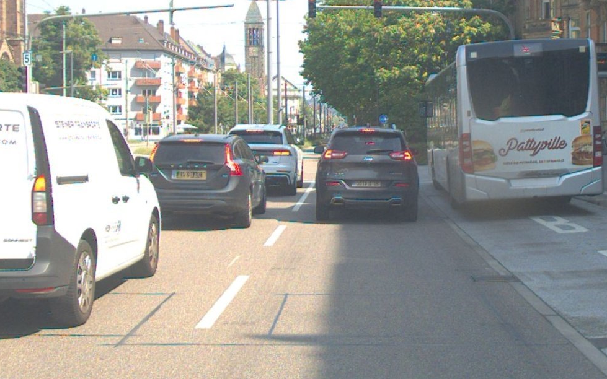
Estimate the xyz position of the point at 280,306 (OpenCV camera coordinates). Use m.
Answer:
(-0.20, 1.00, 9.14)

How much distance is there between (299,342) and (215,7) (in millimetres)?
27728

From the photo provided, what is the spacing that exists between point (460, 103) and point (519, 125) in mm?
1099

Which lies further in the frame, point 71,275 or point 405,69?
point 405,69

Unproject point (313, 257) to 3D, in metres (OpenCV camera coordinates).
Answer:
(0.13, 0.82, 12.84)

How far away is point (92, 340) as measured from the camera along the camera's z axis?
763cm

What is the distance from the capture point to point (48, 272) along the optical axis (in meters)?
7.61

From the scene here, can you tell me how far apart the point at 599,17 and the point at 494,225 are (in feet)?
128

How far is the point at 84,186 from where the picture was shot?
27.2ft

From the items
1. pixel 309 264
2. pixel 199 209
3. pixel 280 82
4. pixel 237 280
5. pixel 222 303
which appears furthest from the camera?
pixel 280 82

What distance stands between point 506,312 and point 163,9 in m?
27.3

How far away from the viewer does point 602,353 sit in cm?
706

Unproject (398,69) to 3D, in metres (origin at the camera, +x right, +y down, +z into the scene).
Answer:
(7.03, -8.39, 73.12)

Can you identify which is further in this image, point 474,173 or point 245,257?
point 474,173

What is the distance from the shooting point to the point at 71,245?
7.70m

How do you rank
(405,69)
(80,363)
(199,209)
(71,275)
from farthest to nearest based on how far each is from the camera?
(405,69) > (199,209) > (71,275) > (80,363)

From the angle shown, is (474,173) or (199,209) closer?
(199,209)

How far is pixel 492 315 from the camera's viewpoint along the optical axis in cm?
873

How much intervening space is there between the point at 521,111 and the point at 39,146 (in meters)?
11.2

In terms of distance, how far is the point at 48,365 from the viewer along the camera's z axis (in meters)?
6.90

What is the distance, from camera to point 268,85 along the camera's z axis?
5601 cm

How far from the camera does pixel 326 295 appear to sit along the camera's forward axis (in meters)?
9.74

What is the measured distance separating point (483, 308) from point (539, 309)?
50 cm
